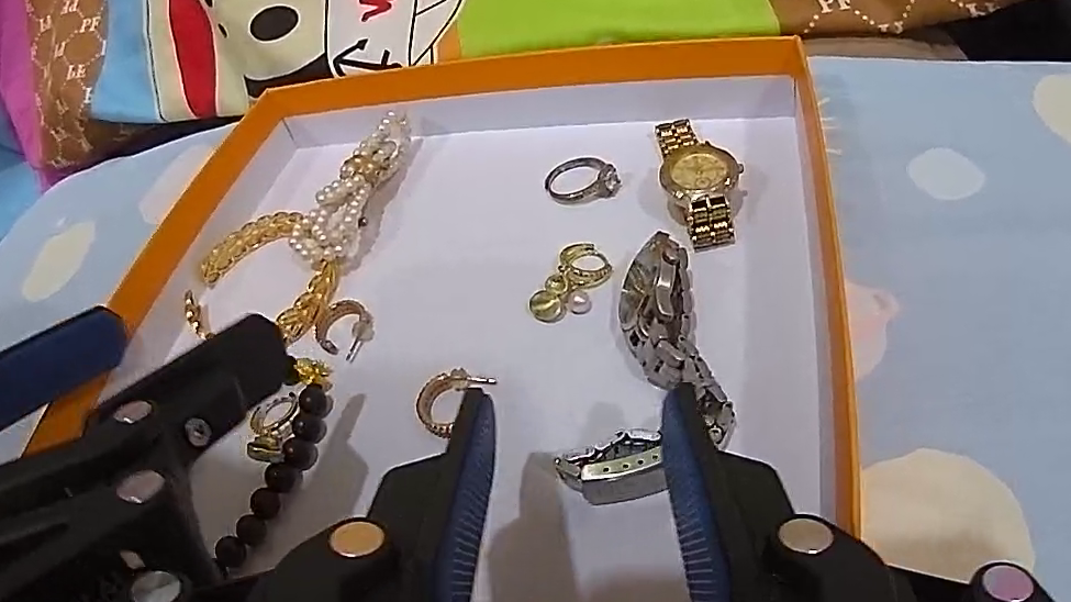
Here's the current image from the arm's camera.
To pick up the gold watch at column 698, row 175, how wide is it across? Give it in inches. Roughly 0.8 inches.
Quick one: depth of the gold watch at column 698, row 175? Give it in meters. 0.192 meters or so.
